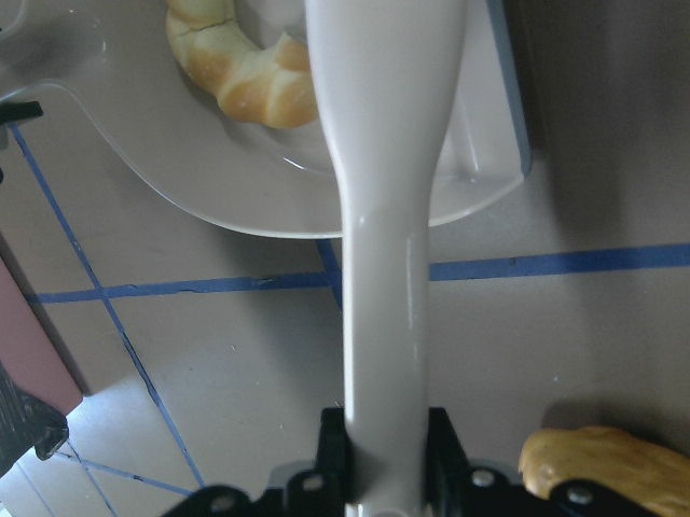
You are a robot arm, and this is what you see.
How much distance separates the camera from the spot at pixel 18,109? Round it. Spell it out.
Twenty-four centimetres.
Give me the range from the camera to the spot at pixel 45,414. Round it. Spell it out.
Forty-nine centimetres.
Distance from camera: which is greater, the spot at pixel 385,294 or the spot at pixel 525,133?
The spot at pixel 525,133.
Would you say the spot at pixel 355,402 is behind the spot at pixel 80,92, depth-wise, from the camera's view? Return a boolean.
False
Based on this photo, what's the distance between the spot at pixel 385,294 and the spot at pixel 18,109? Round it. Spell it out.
Twenty-one centimetres.
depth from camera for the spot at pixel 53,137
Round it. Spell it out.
Thirty-five centimetres.
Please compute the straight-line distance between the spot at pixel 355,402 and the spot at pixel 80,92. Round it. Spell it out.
Twenty-one centimetres.
